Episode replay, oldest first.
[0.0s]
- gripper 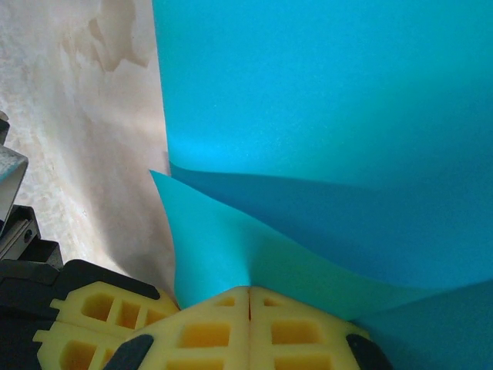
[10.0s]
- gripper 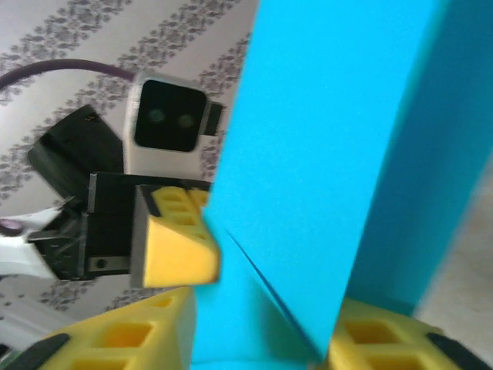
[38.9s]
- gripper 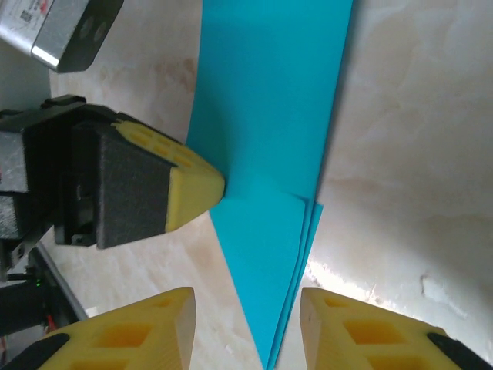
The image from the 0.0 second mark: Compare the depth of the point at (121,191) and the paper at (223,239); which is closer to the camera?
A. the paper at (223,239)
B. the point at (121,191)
A.
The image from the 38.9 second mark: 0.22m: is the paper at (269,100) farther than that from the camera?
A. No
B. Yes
A.
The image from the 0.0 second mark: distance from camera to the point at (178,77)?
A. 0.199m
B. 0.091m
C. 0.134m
B.
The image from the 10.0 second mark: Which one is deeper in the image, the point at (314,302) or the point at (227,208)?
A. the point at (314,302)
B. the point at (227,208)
B.
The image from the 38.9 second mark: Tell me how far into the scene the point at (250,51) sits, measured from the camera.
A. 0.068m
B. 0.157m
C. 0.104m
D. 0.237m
B.
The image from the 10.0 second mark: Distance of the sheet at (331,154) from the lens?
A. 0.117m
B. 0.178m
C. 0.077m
C.
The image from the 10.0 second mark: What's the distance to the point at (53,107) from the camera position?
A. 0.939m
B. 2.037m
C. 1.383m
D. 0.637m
D.
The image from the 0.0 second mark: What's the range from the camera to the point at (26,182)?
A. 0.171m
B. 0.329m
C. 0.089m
B.
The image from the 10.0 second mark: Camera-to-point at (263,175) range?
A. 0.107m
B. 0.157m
A.
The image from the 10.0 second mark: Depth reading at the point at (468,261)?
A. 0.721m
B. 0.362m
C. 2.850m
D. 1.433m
B.
